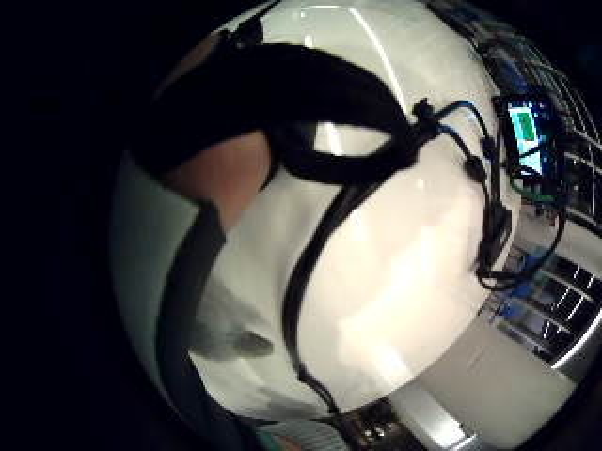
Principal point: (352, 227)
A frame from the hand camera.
### What's the z-distance of pixel column 273, row 267 from the camera?
Approximately 7.7 centimetres.

### What's the z-distance of pixel column 258, row 262 from the camera?
Approximately 7.4 centimetres.

### I'd like to know the distance between pixel column 258, row 262 and pixel column 273, row 267.
Approximately 0.9 centimetres.

